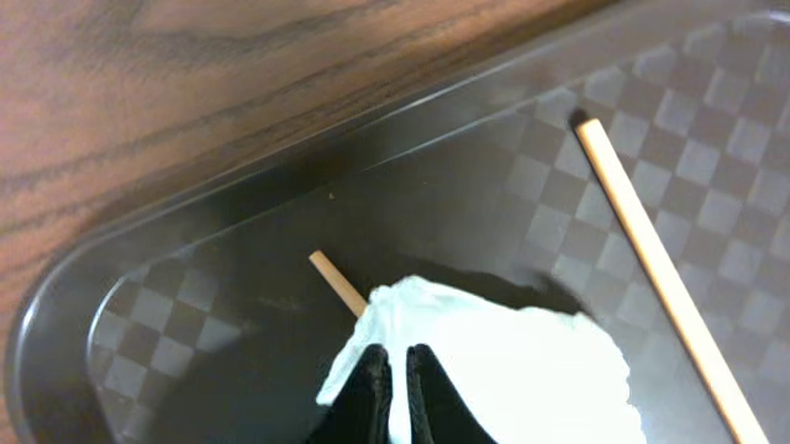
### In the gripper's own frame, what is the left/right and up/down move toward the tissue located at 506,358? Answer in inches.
Right by 1.4 inches / down by 0.8 inches

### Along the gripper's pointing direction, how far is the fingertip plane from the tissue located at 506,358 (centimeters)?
2.3 centimeters

